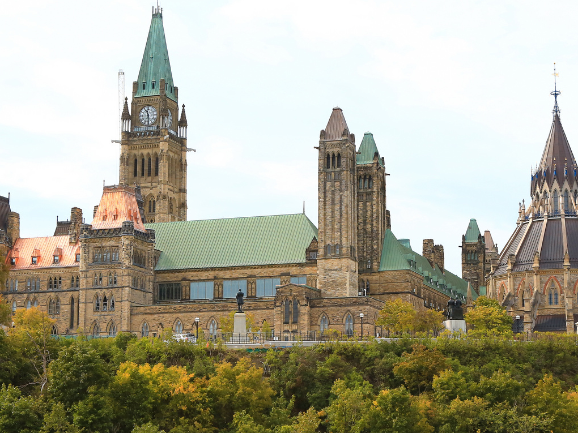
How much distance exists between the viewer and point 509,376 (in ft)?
244

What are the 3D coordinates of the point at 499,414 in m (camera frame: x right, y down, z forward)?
(12.94, 12.20, 68.26)

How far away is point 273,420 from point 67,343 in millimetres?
15355

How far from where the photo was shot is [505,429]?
223 feet

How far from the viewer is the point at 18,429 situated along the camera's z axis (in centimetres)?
6512

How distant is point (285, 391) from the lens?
76784 millimetres

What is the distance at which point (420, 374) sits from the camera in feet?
249

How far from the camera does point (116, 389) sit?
67.5 m

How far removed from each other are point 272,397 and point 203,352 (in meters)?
6.94

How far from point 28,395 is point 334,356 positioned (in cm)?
2148

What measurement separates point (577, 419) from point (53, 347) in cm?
3560

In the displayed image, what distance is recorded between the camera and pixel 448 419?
68208 millimetres

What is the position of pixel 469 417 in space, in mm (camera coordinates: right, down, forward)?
(10997, 12259, 67644)

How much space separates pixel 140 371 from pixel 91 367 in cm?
348

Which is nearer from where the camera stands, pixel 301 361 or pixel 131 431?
pixel 131 431

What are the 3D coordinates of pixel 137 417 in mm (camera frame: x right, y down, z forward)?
(-9218, 12283, 67897)

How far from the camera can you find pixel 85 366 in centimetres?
6706

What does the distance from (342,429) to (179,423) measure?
10116 millimetres

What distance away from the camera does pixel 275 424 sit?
69886 mm
